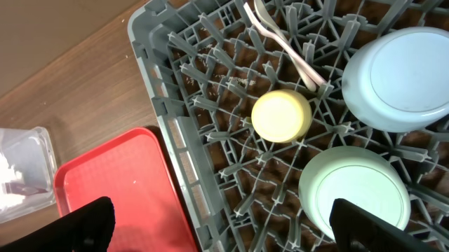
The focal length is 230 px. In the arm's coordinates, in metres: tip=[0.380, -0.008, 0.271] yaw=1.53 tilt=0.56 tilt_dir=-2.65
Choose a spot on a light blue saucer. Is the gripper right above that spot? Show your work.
Light blue saucer: at (400, 77)
Spot straight below the gripper: (276, 157)
Offset right in the picture ≈ 0.133 m
Offset up in the picture ≈ 0.093 m
Picture right, in the arm's axes = (cos(yaw), sin(yaw)) = (cos(1.53), sin(1.53)) = (0.041, 0.999)
Picture up, in the arm's axes = (-sin(yaw), cos(yaw)) = (-0.999, 0.041)
Move = offset right × picture right + offset up × picture up = 0.133 × (0.041, 0.999) + 0.093 × (-0.999, 0.041) = (-0.087, 0.137) m
Goal = tip + move = (0.380, -0.008) + (-0.087, 0.137) = (0.293, 0.129) m
Distance to move = √((-0.087)² + 0.137²) = 0.162 m
Lined up (within 0.02 m)? 0.162 ≥ 0.02, so no
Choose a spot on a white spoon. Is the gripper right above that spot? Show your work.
White spoon: at (281, 38)
Spot straight below the gripper: (276, 157)
Offset right in the picture ≈ 0.014 m
Offset up in the picture ≈ 0.159 m
Picture right, in the arm's axes = (cos(yaw), sin(yaw)) = (cos(1.53), sin(1.53)) = (0.041, 0.999)
Picture up, in the arm's axes = (-sin(yaw), cos(yaw)) = (-0.999, 0.041)
Move = offset right × picture right + offset up × picture up = 0.014 × (0.041, 0.999) + 0.159 × (-0.999, 0.041) = (-0.158, 0.021) m
Goal = tip + move = (0.380, -0.008) + (-0.158, 0.021) = (0.222, 0.013) m
Distance to move = √((-0.158)² + 0.021²) = 0.159 m
Lined up (within 0.02 m)? 0.159 ≥ 0.02, so no
